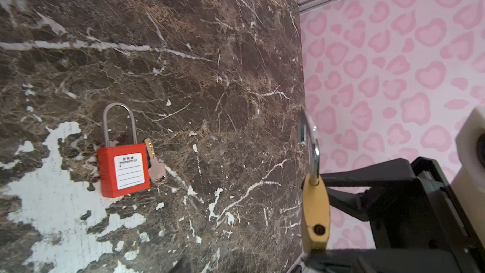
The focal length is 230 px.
- With the small key at (154, 166) as reference, answer right or left: where is the brass padlock at (316, 211) in the image?
= right
- in terms of distance from the camera, is the brass padlock at (316, 211) farther or closer than the small key at (154, 166)?
= closer
- Toward which side edge of the image should the red padlock at (123, 169) be moved to line up with the gripper?
= right
- To reach where the red padlock at (123, 169) sits, must the brass padlock at (316, 211) move closer to the camera or farther from the camera?
= farther
